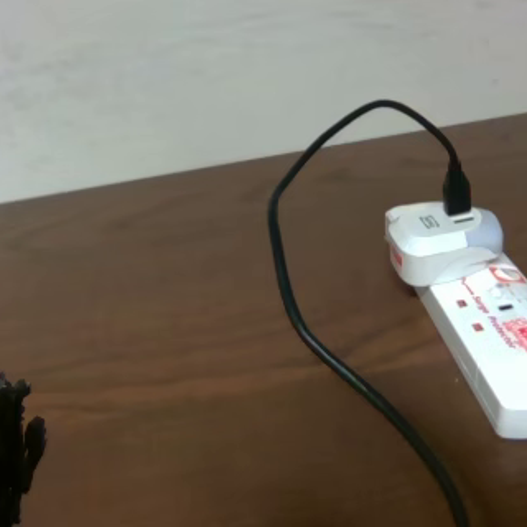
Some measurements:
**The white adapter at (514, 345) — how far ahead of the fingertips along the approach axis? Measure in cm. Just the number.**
17.1

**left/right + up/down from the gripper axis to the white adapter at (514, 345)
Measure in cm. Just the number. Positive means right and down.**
(13.3, 11.1)

